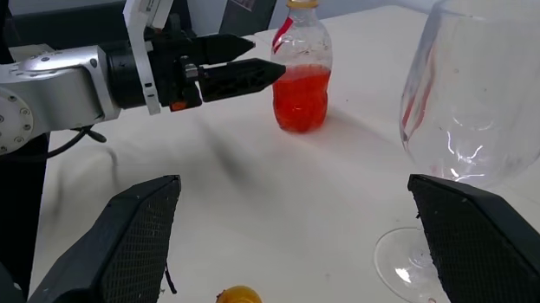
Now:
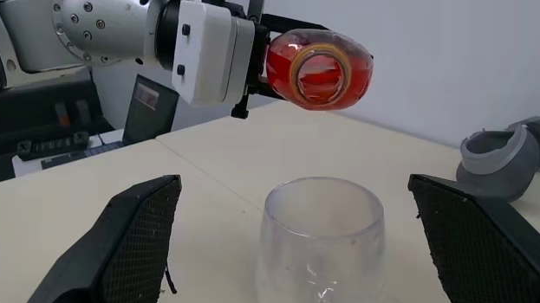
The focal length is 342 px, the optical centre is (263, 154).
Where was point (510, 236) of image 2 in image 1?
on the gripper
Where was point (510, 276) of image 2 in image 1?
on the gripper
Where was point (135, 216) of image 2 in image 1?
on the gripper
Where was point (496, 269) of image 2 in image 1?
on the gripper
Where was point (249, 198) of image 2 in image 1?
[349, 90]
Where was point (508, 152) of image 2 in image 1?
out of view
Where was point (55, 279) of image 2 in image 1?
on the gripper
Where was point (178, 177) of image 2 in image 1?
on the gripper
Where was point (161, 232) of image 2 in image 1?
on the gripper
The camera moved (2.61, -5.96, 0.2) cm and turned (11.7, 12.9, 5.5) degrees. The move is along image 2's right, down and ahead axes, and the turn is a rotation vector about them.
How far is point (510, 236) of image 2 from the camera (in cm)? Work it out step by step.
Match in image 1: it moves with the camera, so can't triangulate
Depth by eye: about 6.4 cm
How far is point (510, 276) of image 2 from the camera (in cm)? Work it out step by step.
Match in image 1: it moves with the camera, so can't triangulate
Depth by eye: about 6.3 cm
